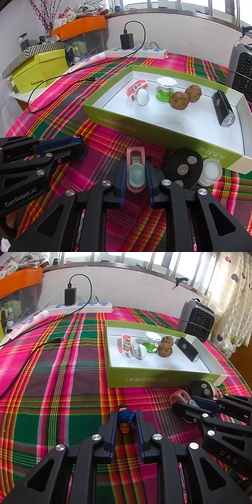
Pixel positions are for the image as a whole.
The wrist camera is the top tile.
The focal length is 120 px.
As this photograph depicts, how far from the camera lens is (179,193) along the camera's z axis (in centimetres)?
6.2

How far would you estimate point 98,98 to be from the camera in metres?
0.179

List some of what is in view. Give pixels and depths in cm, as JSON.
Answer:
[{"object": "green box", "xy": [162, 133], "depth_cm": 11.5}, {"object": "black disc", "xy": [183, 166], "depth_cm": 9.1}, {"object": "pink clip-like case", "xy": [135, 170], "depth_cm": 10.0}]

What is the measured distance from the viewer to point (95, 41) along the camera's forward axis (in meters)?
0.474

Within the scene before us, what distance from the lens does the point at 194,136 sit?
0.450ft

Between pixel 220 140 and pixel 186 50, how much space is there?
0.487 m

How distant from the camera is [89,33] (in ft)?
1.350

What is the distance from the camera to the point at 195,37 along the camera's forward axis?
13.57 inches

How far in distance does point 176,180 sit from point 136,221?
0.056 metres

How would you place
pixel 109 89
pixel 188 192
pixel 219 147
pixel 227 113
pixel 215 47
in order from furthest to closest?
pixel 215 47 > pixel 109 89 > pixel 227 113 > pixel 219 147 > pixel 188 192

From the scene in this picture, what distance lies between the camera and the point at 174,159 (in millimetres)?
109

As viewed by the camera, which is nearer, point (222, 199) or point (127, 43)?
point (222, 199)

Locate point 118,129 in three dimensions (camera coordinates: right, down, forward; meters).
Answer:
(-0.010, 0.005, 0.154)

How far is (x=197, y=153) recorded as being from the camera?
0.099 m

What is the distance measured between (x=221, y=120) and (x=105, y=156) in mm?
173

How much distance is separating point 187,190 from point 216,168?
0.054m

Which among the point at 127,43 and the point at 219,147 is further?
the point at 127,43

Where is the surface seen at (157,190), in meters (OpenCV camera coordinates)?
(0.020, 0.043, 0.070)
